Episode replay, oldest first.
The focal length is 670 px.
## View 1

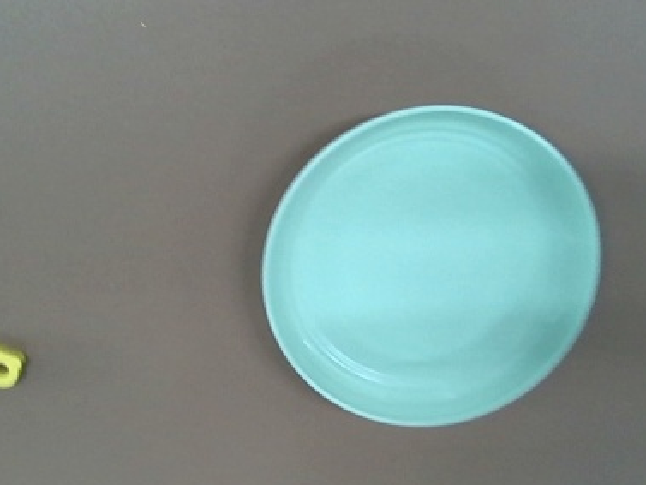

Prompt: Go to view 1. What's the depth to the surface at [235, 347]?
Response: roughly 0.424 m

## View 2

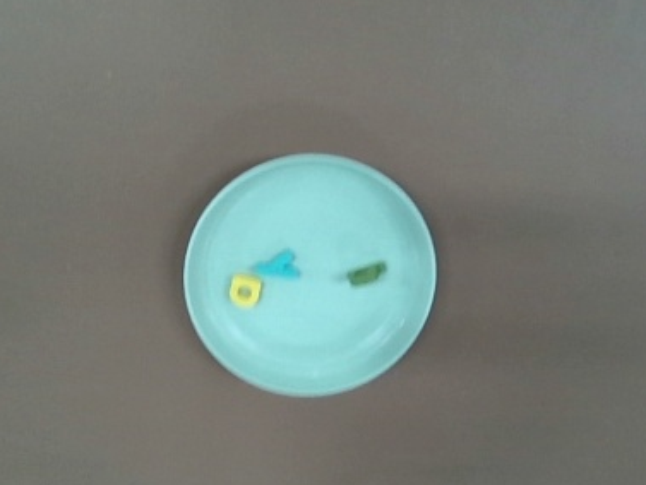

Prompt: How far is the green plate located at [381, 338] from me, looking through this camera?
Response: roughly 0.554 m

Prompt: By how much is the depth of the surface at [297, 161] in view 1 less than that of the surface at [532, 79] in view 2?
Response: 0.127 m

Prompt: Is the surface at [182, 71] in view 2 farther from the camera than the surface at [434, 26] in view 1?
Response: yes

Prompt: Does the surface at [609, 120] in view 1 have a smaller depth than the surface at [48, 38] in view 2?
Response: yes

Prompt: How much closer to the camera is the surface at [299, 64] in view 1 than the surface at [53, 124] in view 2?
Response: 0.123 m

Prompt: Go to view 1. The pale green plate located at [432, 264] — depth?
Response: roughly 0.409 m

